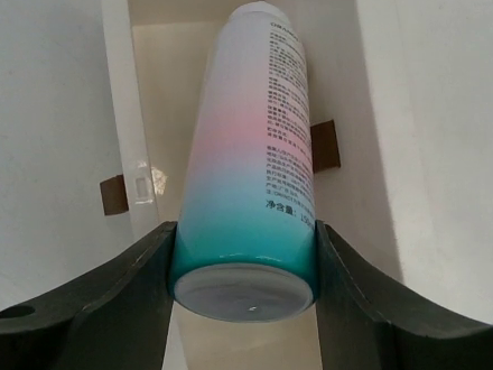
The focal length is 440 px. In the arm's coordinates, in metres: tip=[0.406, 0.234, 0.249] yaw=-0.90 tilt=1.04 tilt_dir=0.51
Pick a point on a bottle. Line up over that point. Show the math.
Bottle: pixel (243, 266)
Spot straight below the gripper: (246, 231)
Error right in the image ≈ -0.009 m
Error up in the image ≈ -0.010 m
Image right, in the arm's axes = (cos(yaw), sin(yaw)) = (cos(-0.90), sin(-0.90)) = (0.622, -0.783)
Image up, in the arm's axes = (-sin(yaw), cos(yaw)) = (0.783, 0.622)
Move = error right × image right + error up × image up = -0.009 × (0.622, -0.783) + (-0.010) × (0.783, 0.622) = (-0.013, 0.001) m
Goal = tip + move = (0.406, 0.234) + (-0.013, 0.001) = (0.393, 0.235) m
Length of the move = √((-0.013)² + 0.001²) = 0.013 m
Lined up before the move (within 0.02 m)? 0.013 < 0.02, so yes
